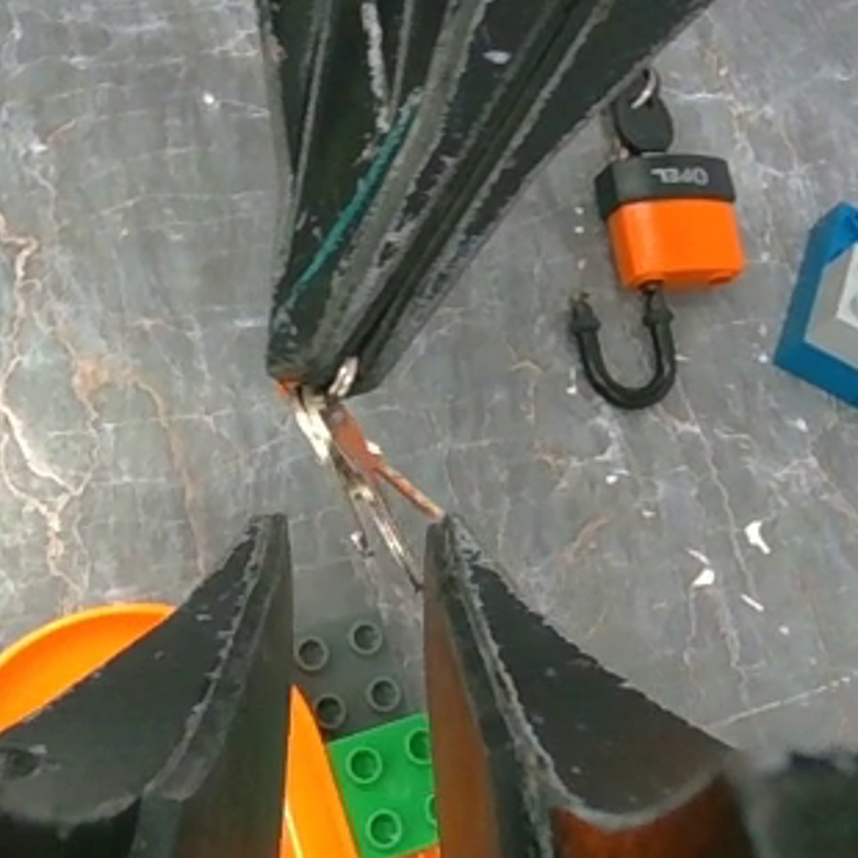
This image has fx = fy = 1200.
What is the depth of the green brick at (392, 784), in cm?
28.4
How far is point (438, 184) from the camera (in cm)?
15.0
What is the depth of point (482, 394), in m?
0.380
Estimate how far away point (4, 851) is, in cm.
4.1
